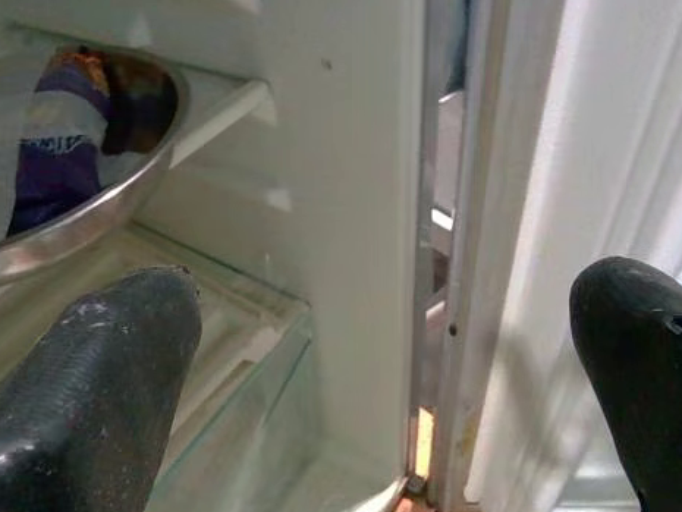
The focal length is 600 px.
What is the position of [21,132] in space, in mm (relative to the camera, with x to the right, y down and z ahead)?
(-130, -50, 245)

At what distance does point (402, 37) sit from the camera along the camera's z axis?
262mm

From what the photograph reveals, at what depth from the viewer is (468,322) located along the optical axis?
0.374 meters

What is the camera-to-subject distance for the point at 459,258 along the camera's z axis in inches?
13.49

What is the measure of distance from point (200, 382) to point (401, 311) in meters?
0.140

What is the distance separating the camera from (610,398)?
9.0cm

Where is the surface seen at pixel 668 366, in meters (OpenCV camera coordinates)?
(0.040, 0.014, 0.073)

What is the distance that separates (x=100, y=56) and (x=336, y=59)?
116 millimetres

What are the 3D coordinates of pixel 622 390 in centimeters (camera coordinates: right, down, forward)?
(4.1, 2.0, 8.6)

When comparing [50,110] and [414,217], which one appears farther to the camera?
[414,217]

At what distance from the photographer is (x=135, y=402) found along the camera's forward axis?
75 mm

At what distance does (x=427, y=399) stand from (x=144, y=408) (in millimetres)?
403

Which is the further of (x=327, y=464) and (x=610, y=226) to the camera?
(x=327, y=464)

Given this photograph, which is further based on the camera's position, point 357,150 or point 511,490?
point 511,490

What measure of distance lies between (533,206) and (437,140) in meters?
0.056

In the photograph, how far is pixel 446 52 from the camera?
0.850 feet

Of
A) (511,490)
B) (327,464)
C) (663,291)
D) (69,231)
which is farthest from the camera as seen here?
(327,464)

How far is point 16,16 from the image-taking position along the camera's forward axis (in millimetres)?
385

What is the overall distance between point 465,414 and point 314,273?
0.155 meters

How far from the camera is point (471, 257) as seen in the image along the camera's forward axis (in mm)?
339

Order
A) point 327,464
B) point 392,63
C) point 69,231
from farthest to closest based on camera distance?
point 327,464 > point 392,63 > point 69,231

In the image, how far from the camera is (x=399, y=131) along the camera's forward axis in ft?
0.971

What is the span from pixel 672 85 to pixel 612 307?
157 mm
